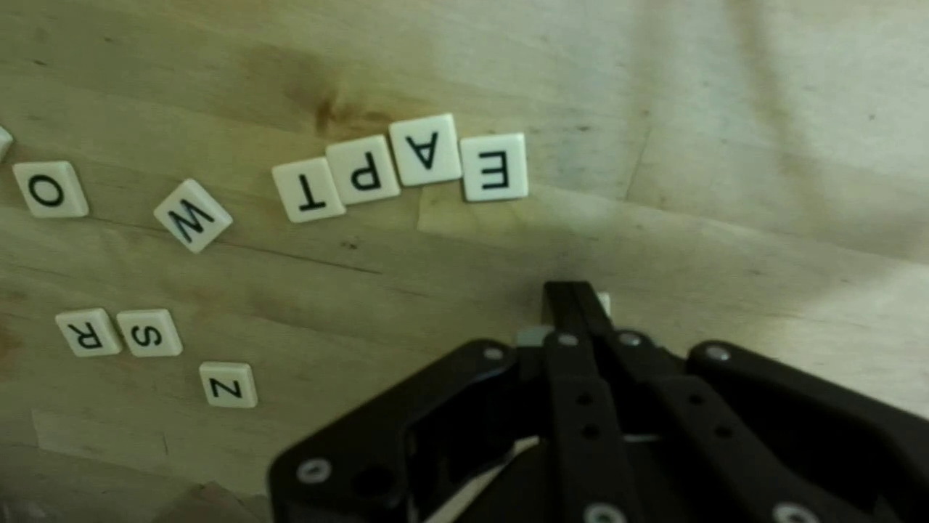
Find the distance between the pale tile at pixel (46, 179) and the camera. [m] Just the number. 0.172
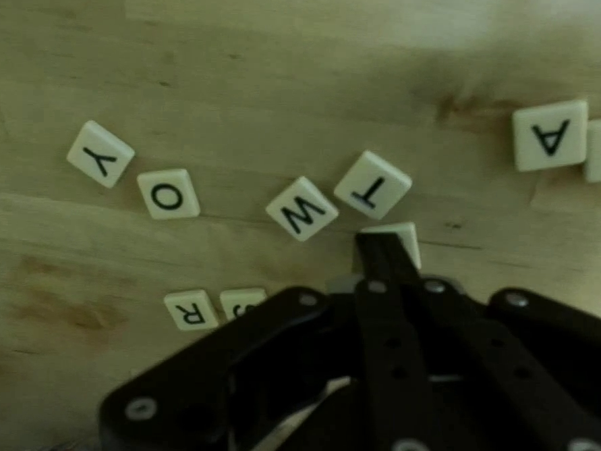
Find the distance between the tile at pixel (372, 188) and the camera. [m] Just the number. 0.162
